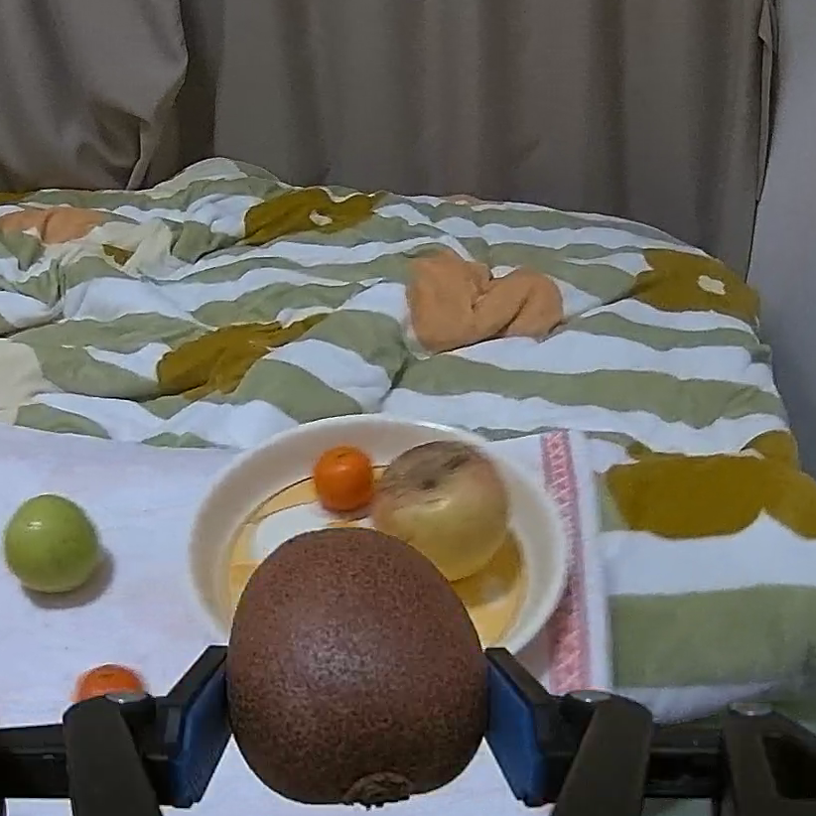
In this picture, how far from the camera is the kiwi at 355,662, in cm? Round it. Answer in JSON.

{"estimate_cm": 12}

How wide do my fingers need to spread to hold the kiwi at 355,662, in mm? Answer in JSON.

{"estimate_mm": 45}

